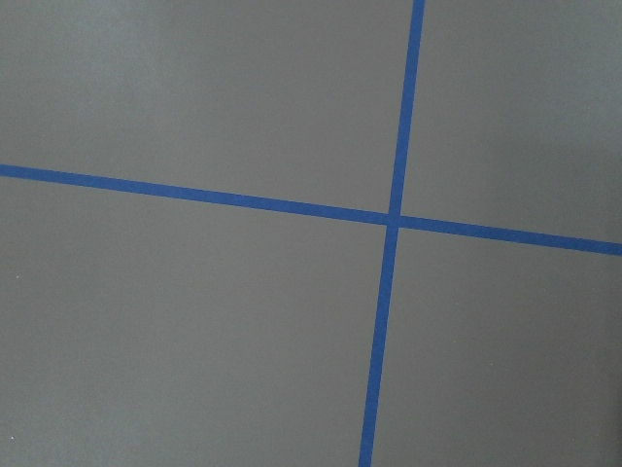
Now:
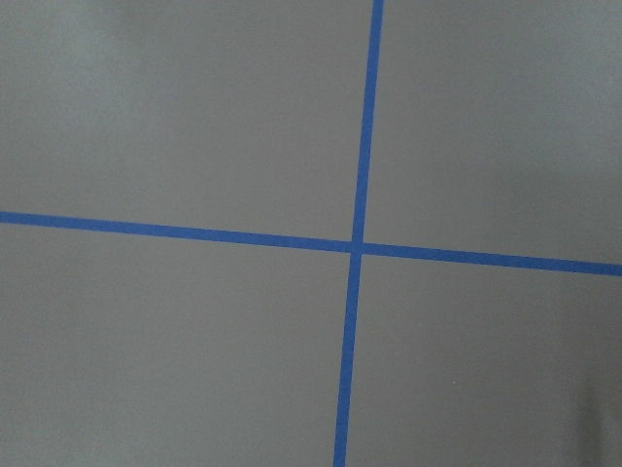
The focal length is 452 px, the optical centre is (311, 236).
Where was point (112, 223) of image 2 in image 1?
[137, 183]
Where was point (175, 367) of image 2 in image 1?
[199, 336]
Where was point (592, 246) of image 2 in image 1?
out of view
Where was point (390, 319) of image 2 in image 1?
[425, 296]
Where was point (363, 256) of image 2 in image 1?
[400, 229]
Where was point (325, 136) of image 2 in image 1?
[364, 101]
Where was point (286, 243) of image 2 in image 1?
[319, 213]
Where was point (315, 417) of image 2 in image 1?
[343, 394]
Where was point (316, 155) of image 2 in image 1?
[354, 120]
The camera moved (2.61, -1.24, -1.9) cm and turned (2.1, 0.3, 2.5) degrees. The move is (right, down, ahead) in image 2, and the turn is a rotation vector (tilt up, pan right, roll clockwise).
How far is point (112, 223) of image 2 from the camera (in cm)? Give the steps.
In image 1: (137, 183)
Lens distortion: small
With the camera's turn undone = (137, 183) rotated by (-2.1, -0.3, -2.5) degrees = (133, 207)
Disparity in x = 133 - 112 = 21 px
Pixels from centre = 133 - 311 = -178 px
Depth = (focal length * move right - pixels from centre * move ahead) / disparity = (452 * 2.61 - (-178) * (-1.9)) / 21 = (1179.72 - 338.2) / 21 = 841.52 / 21 = 40.1 cm
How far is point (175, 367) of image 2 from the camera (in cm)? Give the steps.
In image 1: (199, 336)
Lens distortion: small
With the camera's turn undone = (199, 336) rotated by (-2.1, -0.3, -2.5) degrees = (200, 359)
Disparity in x = 200 - 175 = 25 px
Pixels from centre = 200 - 311 = -111 px
Depth = (focal length * move right - pixels from centre * move ahead) / disparity = (452 * 2.61 - (-111) * (-1.9)) / 25 = (1179.72 - 210.9) / 25 = 968.82 / 25 = 38.8 cm
